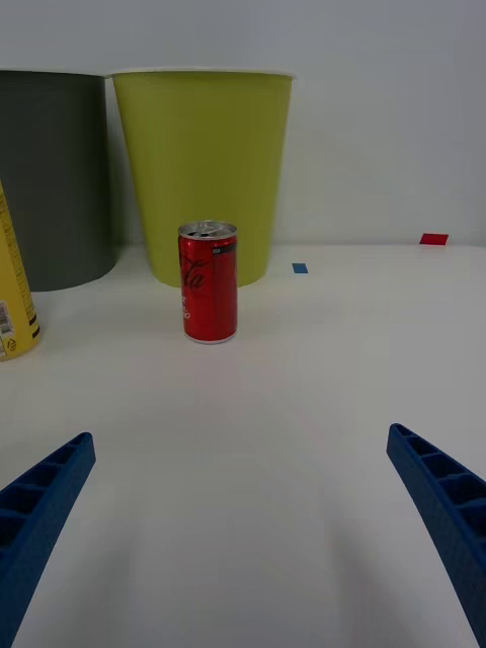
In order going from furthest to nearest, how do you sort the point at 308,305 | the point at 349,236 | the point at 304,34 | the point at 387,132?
1. the point at 349,236
2. the point at 387,132
3. the point at 304,34
4. the point at 308,305

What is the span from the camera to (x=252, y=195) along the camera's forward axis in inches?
17.29

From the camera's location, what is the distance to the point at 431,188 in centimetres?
60.9

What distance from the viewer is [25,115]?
0.377 meters

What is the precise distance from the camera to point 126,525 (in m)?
0.215

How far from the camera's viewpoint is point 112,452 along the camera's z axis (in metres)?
0.260

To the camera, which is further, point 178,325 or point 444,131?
point 444,131

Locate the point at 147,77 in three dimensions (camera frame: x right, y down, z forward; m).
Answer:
(-0.086, -0.227, 0.360)

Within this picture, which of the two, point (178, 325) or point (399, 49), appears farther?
point (399, 49)

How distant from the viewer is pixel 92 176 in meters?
0.453

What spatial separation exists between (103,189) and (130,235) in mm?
135

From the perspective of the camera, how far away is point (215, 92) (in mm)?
360

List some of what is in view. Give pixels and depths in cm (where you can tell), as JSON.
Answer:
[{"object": "yellow bottle", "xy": [11, 304]}, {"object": "light green bin", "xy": [201, 171], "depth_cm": 40.4}, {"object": "gray bin", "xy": [57, 182], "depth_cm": 42.1}, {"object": "red can", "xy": [209, 282], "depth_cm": 34.5}]

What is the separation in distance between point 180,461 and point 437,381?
22.2cm

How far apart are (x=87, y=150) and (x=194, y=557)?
415 mm

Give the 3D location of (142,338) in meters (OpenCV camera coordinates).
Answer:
(-0.096, 0.013, 0.385)

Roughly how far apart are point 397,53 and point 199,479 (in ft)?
1.888

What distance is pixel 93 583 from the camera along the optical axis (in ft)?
0.621
